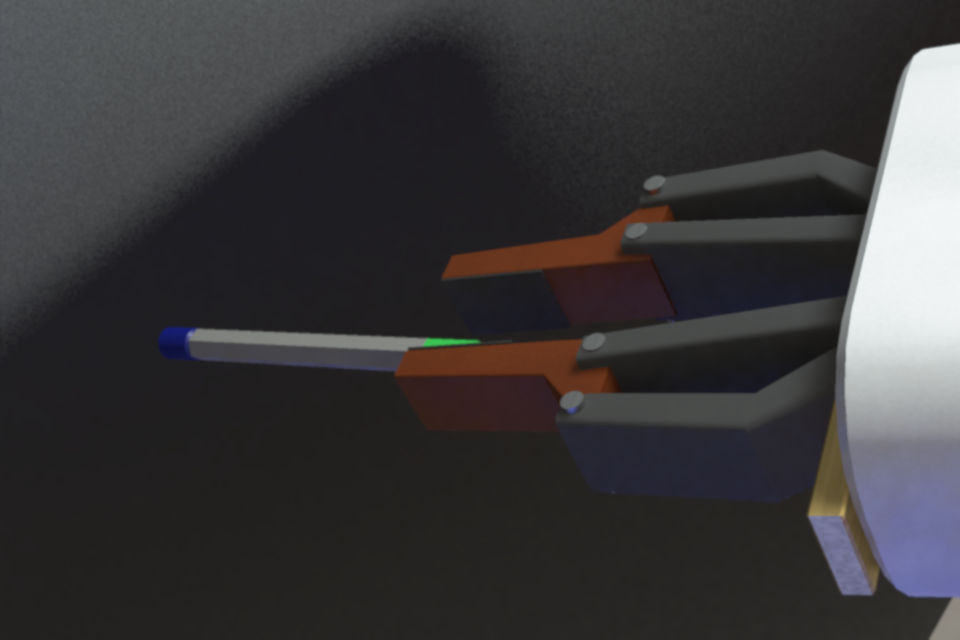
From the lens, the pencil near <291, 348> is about 34.8 cm away.
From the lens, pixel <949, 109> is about 26.9 cm away.
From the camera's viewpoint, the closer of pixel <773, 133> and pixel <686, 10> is pixel <686, 10>.
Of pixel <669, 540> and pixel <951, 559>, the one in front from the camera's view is pixel <951, 559>.
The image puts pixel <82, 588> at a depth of 46.9 cm.
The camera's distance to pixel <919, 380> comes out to 23.1 cm.
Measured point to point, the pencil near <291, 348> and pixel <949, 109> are 15.4 cm apart.
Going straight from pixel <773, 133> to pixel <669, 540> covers 26.2 cm.
